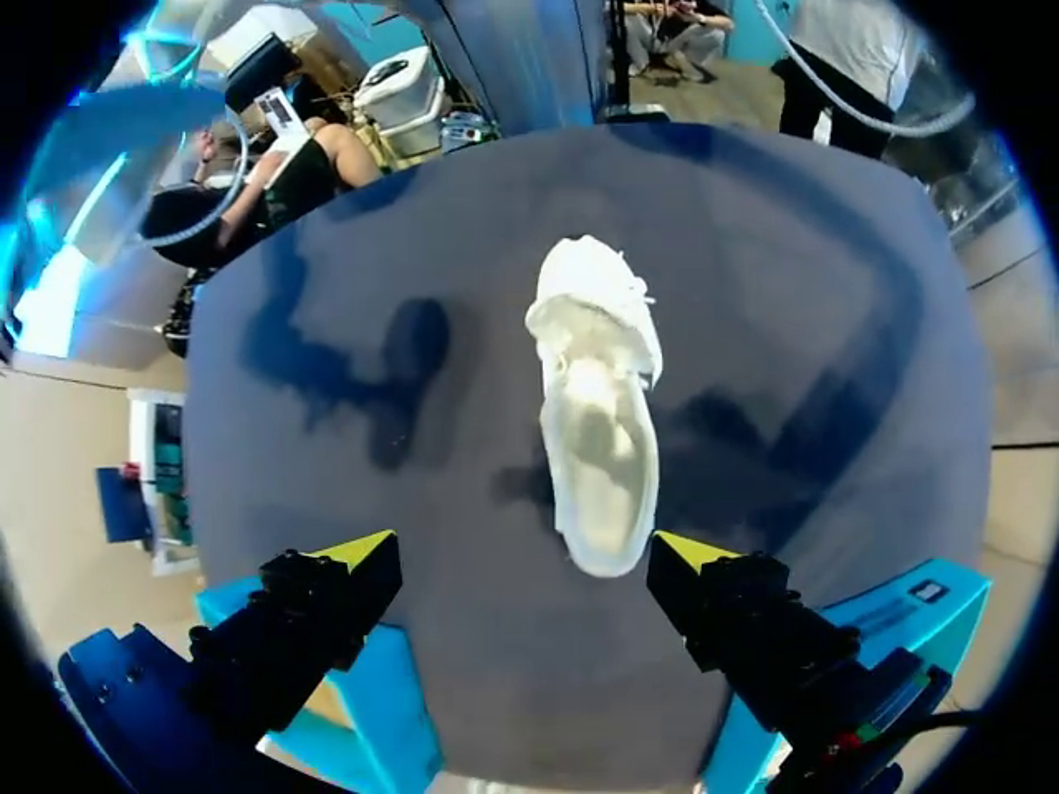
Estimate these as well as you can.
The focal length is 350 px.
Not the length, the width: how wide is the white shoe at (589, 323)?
6.8 centimeters wide.
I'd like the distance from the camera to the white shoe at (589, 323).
22.5 centimeters.
